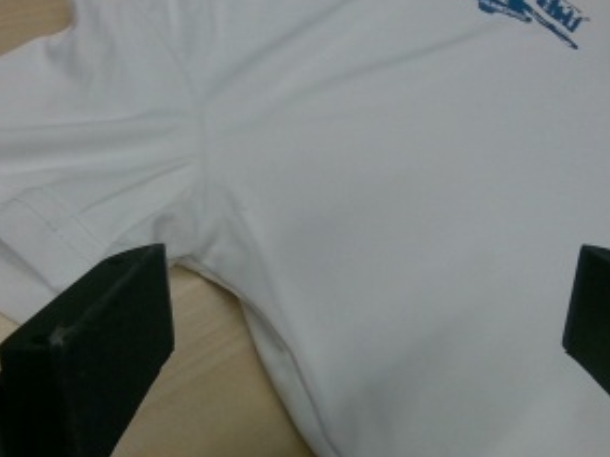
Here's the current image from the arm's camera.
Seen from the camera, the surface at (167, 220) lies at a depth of 0.171 meters.
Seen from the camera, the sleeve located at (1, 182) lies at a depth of 0.170 meters.
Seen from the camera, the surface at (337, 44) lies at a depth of 0.233 meters.
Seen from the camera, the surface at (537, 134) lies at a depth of 0.222 meters.
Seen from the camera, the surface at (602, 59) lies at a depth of 0.263 meters.
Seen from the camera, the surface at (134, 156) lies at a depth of 0.183 meters.
